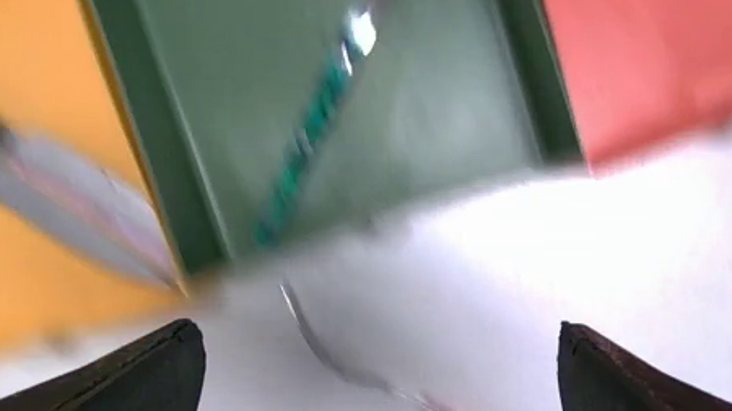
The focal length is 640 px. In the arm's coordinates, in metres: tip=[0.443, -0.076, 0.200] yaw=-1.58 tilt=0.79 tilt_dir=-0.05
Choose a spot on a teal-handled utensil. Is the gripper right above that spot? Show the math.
Teal-handled utensil: at (318, 119)
Where the gripper would land: (381, 262)
Offset right in the image ~ -0.033 m
Offset up in the image ~ 0.074 m
Image right, in the arm's axes = (cos(yaw), sin(yaw)) = (cos(-1.58), sin(-1.58)) = (-0.009, -1.000)
Image up, in the arm's axes = (-sin(yaw), cos(yaw)) = (1.000, -0.009)
Move = offset right * image right + offset up * image up = -0.033 * (-0.009, -1.000) + 0.074 * (1.000, -0.009) = (0.074, 0.032) m
New position = tip + move = (0.443, -0.076) + (0.074, 0.032) = (0.517, -0.044) m
Length of the move = sqrt(0.074**2 + 0.032**2) = 0.081 m
Lined up (within 0.02 m)? 0.081 >= 0.02, so no
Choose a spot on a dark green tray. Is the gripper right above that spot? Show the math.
Dark green tray: at (204, 15)
Where the gripper would land: (381, 262)
Offset right in the image ~ -0.090 m
Offset up in the image ~ 0.126 m
Image right, in the arm's axes = (cos(yaw), sin(yaw)) = (cos(-1.58), sin(-1.58)) = (-0.009, -1.000)
Image up, in the arm's axes = (-sin(yaw), cos(yaw)) = (1.000, -0.009)
Move = offset right * image right + offset up * image up = -0.090 * (-0.009, -1.000) + 0.126 * (1.000, -0.009) = (0.127, 0.089) m
New position = tip + move = (0.443, -0.076) + (0.127, 0.089) = (0.570, 0.013) m
Length of the move = sqrt(0.127**2 + 0.089**2) = 0.155 m
Lined up (within 0.02 m)? 0.155 >= 0.02, so no
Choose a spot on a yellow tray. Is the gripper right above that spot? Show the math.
Yellow tray: at (52, 281)
Where the gripper would land: (381, 262)
Offset right in the image ~ -0.177 m
Offset up in the image ~ -0.011 m
Image right, in the arm's axes = (cos(yaw), sin(yaw)) = (cos(-1.58), sin(-1.58)) = (-0.009, -1.000)
Image up, in the arm's axes = (-sin(yaw), cos(yaw)) = (1.000, -0.009)
Move = offset right * image right + offset up * image up = -0.177 * (-0.009, -1.000) + (-0.011) * (1.000, -0.009) = (-0.009, 0.177) m
New position = tip + move = (0.443, -0.076) + (-0.009, 0.177) = (0.434, 0.101) m
Length of the move = sqrt((-0.009)**2 + 0.177**2) = 0.177 m
Lined up (within 0.02 m)? 0.177 >= 0.02, so no
